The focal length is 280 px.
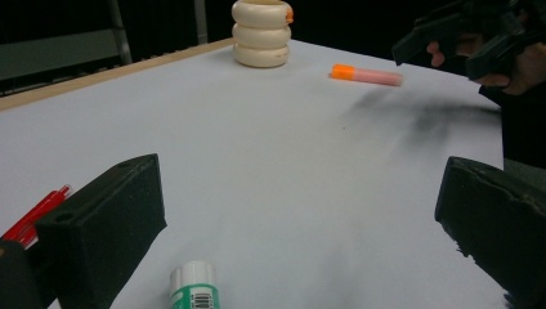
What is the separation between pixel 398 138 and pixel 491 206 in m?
0.274

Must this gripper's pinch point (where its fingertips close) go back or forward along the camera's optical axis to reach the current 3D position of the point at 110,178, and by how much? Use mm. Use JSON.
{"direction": "back", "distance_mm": 44}

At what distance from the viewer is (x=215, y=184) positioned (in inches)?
9.51

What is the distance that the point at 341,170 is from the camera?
0.876ft

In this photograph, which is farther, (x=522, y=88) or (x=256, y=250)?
(x=522, y=88)

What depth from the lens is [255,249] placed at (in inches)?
7.51

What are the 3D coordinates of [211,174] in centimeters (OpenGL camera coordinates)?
(-5.5, -1.8, -25.2)

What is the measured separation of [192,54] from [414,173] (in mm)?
502

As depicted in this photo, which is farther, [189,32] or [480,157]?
[189,32]

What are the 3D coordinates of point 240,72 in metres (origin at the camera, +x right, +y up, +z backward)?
(-0.055, 0.138, -0.469)

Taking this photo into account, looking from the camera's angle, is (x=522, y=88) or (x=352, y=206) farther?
(x=522, y=88)

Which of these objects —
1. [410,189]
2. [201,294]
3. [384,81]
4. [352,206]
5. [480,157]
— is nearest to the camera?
[201,294]

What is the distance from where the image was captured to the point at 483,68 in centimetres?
25.1

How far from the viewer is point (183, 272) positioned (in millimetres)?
148

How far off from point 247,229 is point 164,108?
8.67 inches

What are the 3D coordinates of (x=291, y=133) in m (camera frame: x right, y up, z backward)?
(0.021, 0.024, -0.318)

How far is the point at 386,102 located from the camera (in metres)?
0.404

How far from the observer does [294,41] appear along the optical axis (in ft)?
2.166

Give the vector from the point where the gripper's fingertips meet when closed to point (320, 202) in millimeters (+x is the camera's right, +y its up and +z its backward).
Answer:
(29, -32, -117)

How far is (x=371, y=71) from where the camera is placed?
46.4cm

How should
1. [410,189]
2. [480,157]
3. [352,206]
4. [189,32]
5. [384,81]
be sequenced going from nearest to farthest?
[352,206]
[410,189]
[480,157]
[384,81]
[189,32]

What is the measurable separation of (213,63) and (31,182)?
0.342 m

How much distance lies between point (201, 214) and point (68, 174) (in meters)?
0.129

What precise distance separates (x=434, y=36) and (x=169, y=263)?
360mm

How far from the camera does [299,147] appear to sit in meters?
0.296

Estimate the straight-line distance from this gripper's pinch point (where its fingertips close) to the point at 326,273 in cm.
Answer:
9.8

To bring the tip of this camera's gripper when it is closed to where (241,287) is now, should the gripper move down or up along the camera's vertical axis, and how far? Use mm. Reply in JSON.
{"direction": "down", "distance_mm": 73}
